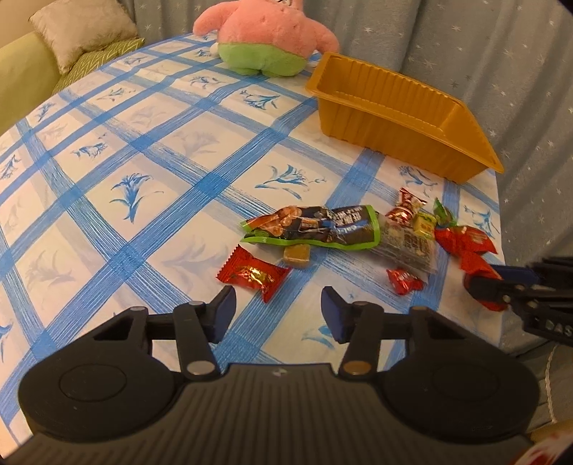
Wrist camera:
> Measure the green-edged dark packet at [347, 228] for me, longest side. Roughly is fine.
112 millimeters
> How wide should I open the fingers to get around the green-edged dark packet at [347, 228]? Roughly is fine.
30 millimeters
